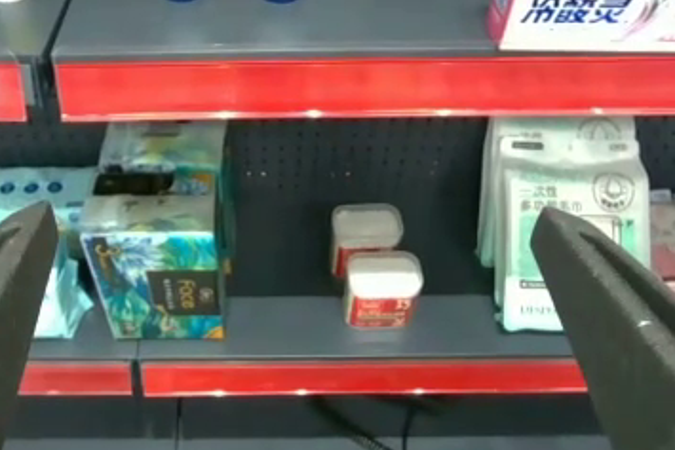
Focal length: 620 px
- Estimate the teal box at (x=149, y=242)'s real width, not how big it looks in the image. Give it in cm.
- roughly 13.0 centimetres
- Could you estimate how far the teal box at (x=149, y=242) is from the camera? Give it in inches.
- roughly 23.6 inches
